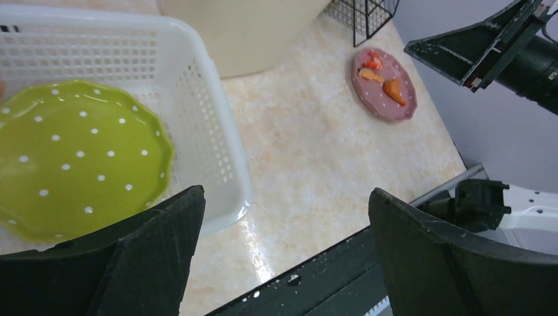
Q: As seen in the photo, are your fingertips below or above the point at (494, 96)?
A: The fingertips appear below the point at (494, 96) in the photo.
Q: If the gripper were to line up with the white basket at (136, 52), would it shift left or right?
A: Should be left.
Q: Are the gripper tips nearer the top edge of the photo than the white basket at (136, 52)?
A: No.
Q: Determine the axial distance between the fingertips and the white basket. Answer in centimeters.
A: The white basket is 25.0 cm ahead.
